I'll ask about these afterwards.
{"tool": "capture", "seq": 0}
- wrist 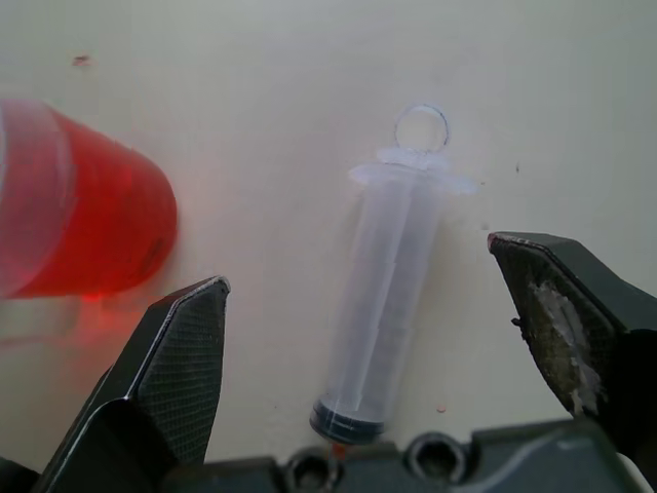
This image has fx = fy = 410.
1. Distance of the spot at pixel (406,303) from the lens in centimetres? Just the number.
16.2
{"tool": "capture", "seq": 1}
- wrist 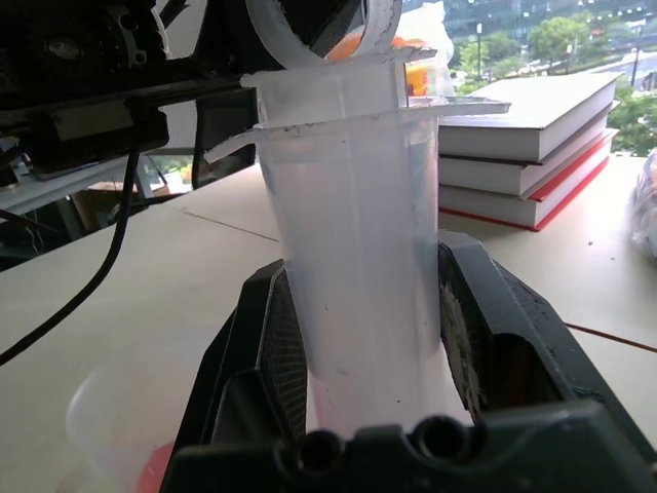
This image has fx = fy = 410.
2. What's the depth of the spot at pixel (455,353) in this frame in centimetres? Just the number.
8.0
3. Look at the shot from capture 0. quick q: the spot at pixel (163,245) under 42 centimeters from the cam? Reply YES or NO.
YES
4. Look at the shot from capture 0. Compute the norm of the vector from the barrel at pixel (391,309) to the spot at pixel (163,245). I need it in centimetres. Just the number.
10.9
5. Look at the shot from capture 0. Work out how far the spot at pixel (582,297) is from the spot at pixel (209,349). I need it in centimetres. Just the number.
7.1
